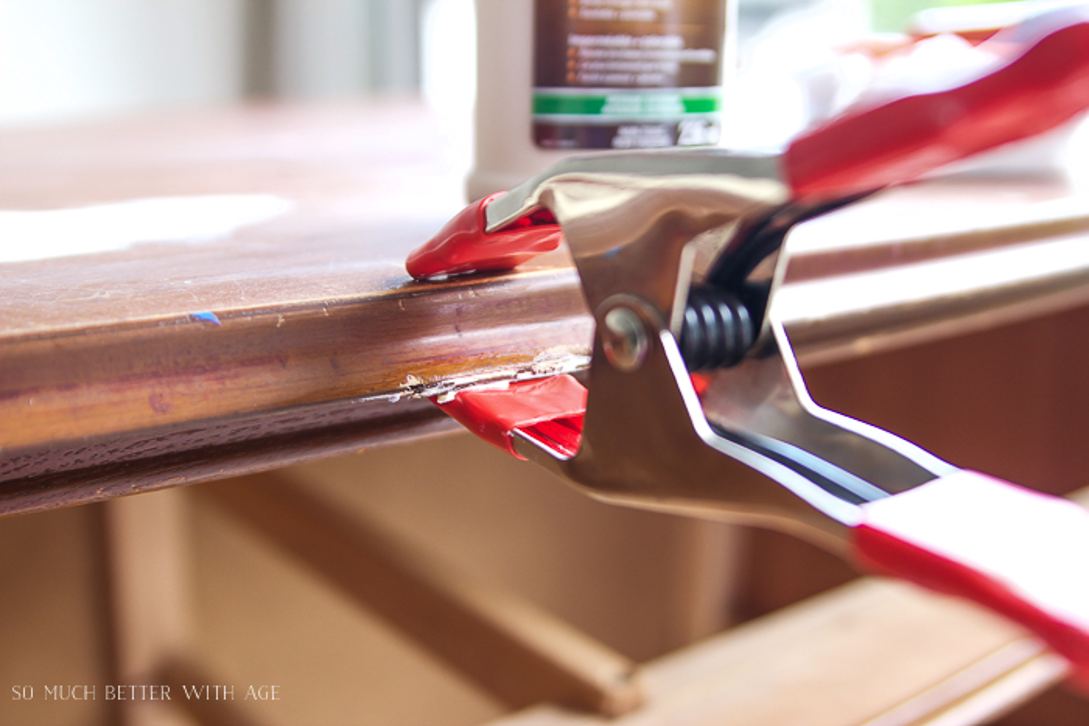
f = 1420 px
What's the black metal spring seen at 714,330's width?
0.013m.
